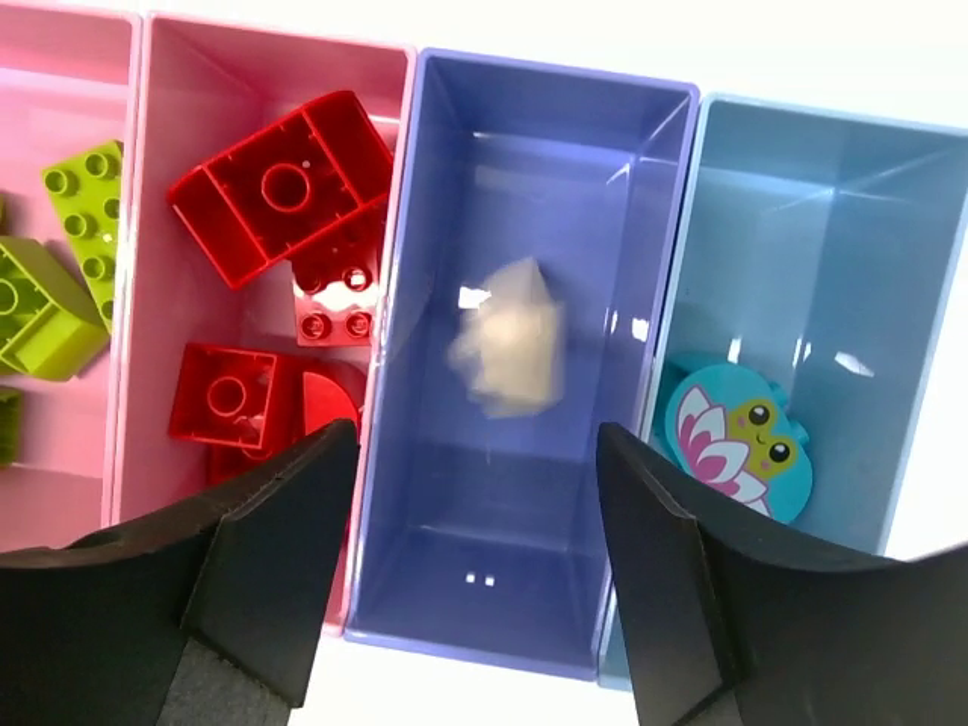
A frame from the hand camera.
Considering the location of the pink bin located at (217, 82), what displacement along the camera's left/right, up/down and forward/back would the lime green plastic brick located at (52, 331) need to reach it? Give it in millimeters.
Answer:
right by 76 millimetres; up by 77 millimetres; back by 31 millimetres
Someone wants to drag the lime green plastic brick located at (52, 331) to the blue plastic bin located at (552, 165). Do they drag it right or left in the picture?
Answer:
right
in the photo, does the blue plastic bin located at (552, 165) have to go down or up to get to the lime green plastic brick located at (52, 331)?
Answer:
down
